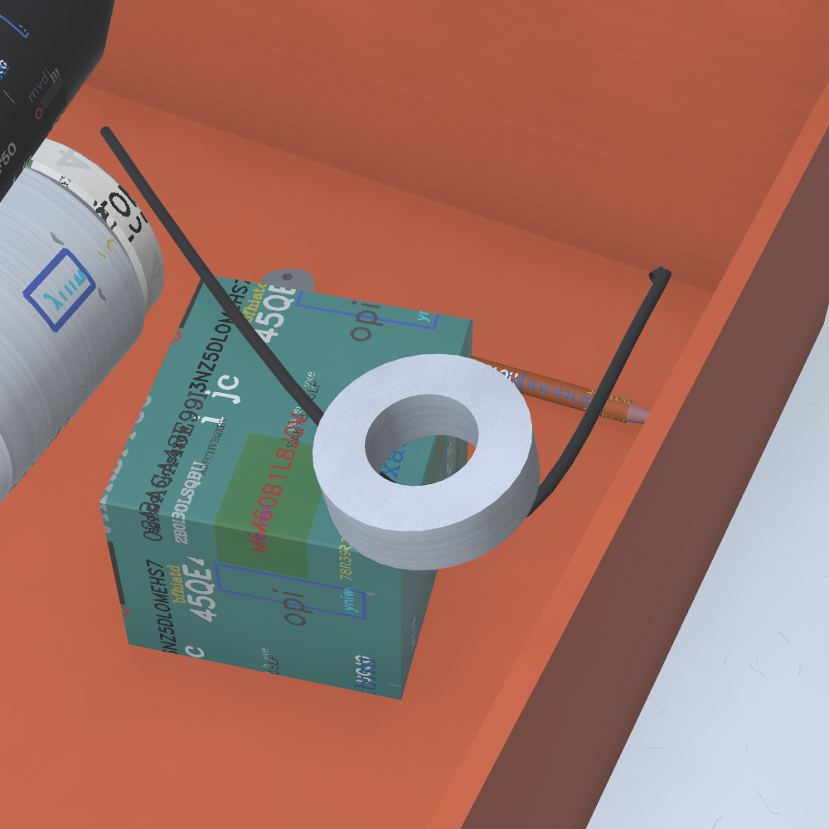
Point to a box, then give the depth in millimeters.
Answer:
(254, 501), 524 millimeters

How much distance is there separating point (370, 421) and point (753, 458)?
18.4cm

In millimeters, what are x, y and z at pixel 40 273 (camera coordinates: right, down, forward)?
(-115, -43, 538)

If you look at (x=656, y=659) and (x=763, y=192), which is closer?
(x=656, y=659)

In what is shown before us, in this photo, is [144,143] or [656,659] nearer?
[656,659]

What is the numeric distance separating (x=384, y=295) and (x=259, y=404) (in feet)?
0.502

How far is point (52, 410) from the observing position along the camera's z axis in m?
0.545

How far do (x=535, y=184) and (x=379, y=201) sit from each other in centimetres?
7.0

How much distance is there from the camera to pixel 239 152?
749 millimetres

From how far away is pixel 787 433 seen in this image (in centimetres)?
64.9

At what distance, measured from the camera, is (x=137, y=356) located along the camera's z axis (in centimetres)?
66.9

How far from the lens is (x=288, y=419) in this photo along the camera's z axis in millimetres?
546

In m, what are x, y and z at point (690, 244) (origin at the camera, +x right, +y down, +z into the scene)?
(0.107, -0.066, 0.681)

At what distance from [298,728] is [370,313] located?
137mm

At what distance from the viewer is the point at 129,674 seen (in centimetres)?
57.4

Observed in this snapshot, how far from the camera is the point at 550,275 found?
700 millimetres

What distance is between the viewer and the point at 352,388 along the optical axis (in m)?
0.500

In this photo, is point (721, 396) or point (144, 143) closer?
point (721, 396)
